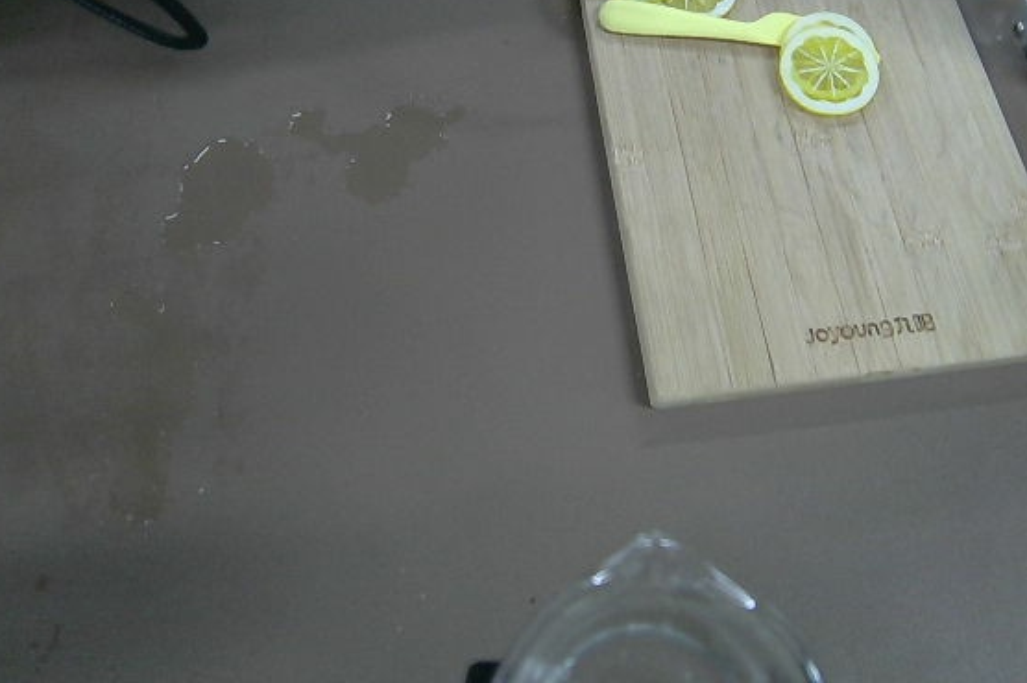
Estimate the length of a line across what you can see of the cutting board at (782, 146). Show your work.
Actual size ≈ 23.8 cm
Endpoints: (609, 175), (998, 110)
Size in pixels = √((998 - 609)² + (175 - 110)²) = 394 px
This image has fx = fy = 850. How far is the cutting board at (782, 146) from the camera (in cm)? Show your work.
Distance from the camera = focal length · actual size / size in pixels = 850 · 23.8 / 394 = 51.3 cm
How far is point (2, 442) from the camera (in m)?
0.432
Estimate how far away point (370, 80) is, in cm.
53.2
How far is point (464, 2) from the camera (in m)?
0.559
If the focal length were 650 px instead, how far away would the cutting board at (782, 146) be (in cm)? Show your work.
Distance from the camera = focal length · actual size / size in pixels = 650 · 23.8 / 394 = 39.3 cm
